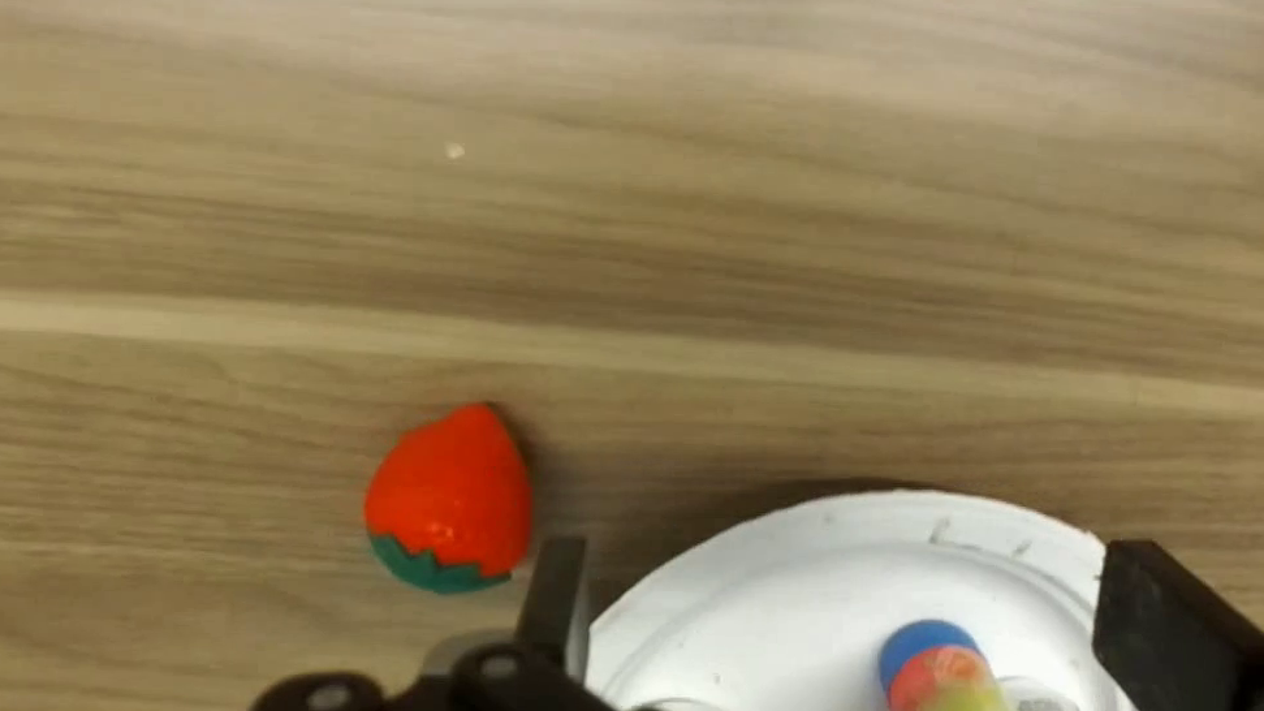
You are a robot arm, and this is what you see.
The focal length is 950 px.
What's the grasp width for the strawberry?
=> 0.043 m
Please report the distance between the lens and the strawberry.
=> 0.236 m
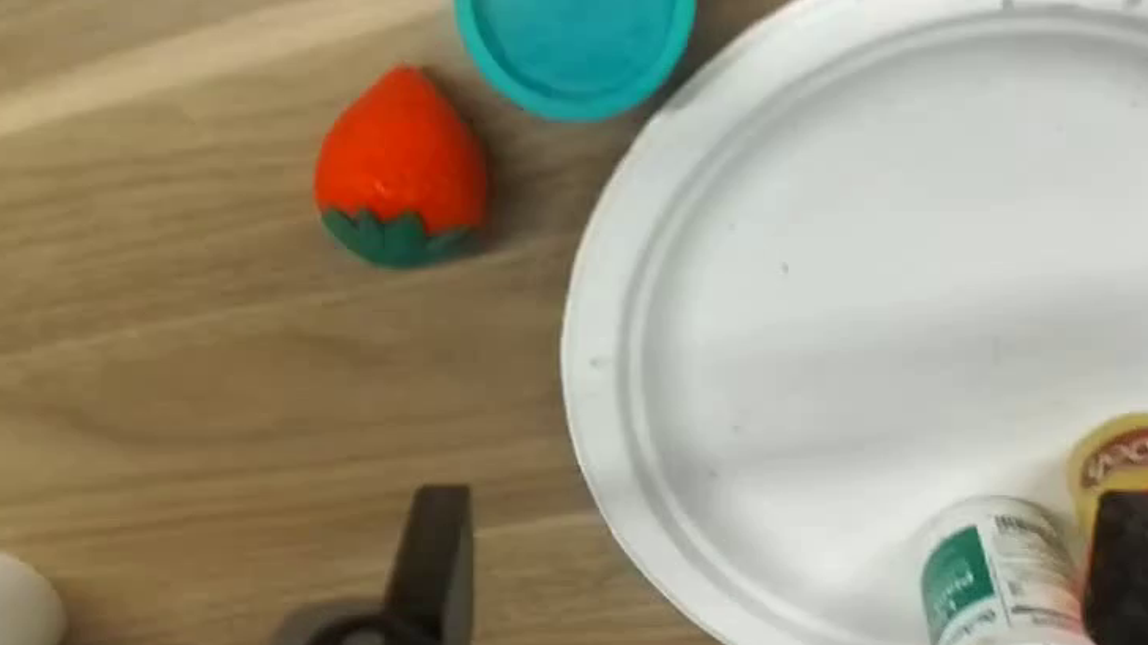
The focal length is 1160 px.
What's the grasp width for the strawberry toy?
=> 0.044 m
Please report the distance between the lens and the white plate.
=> 0.293 m
